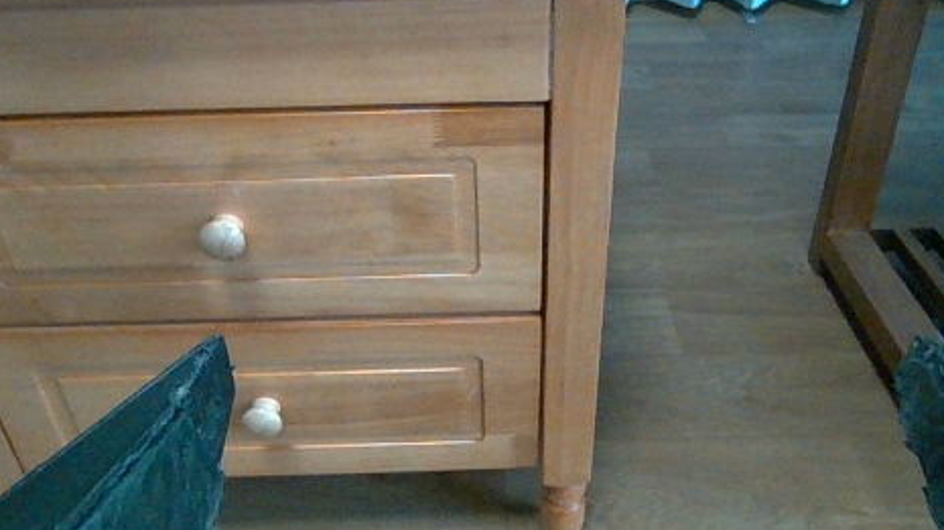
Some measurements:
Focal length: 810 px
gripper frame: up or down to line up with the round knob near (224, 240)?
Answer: down
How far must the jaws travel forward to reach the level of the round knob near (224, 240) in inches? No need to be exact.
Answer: 12 inches
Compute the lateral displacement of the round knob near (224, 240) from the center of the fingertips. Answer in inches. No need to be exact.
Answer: left by 6 inches
